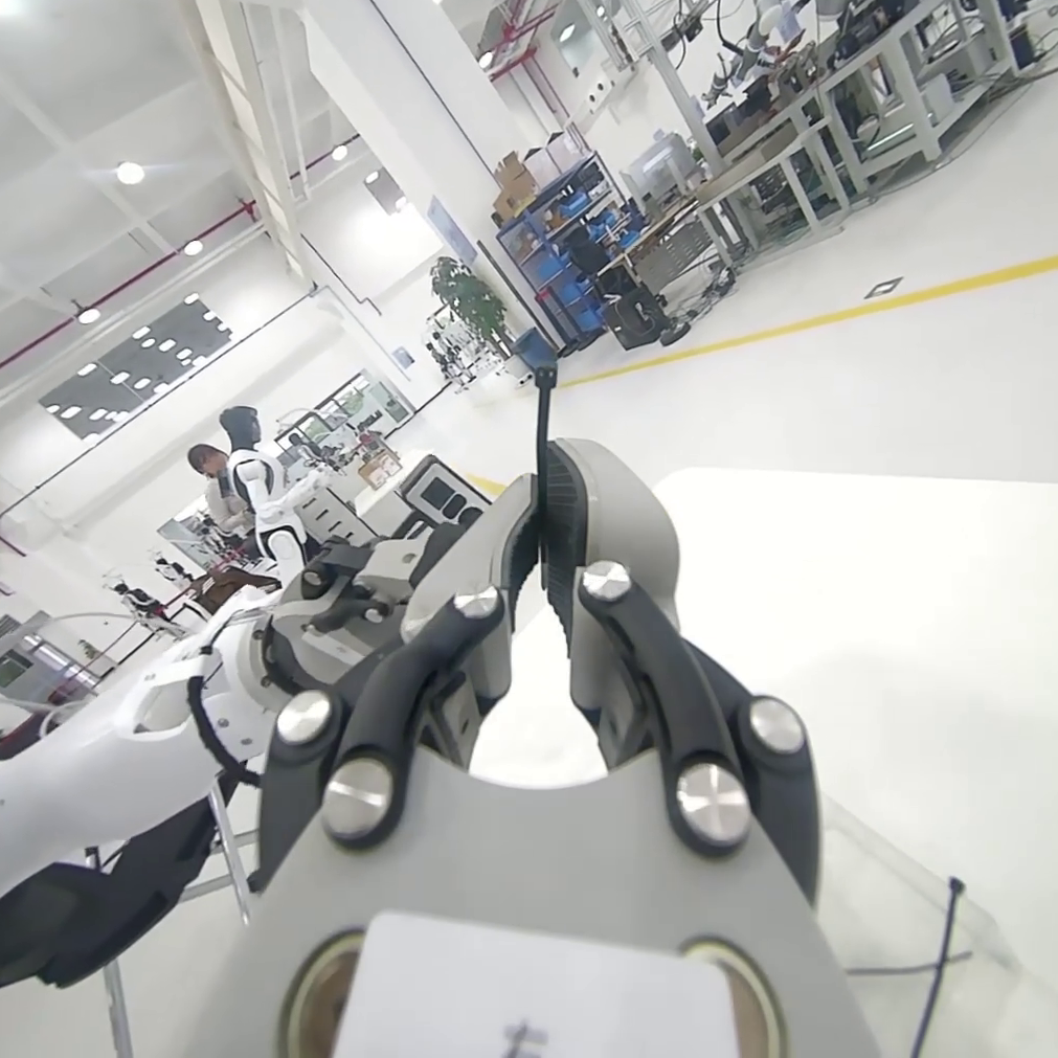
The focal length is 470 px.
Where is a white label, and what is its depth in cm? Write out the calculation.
Pixel: (436, 987)
Edge pixels: (354, 985), (726, 985)
Span in pixels = 726 - 354 = 372 px
True span ≈ 3.5 cm
Distance = focal length * true span / span in pixels = 470 * 3.5 / 372 = 4.4 cm
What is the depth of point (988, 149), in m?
2.525
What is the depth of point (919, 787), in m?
0.266
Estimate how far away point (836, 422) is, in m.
1.649
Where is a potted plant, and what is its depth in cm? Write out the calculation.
Pixel: (469, 299)
Edge pixels: (434, 266), (511, 342)
Span in pixels = sqrt((511 - 434)^2 + (342 - 266)^2) = 108 px
True span ≈ 124.6 cm
Distance = focal length * true span / span in pixels = 470 * 124.6 / 108 = 542.2 cm
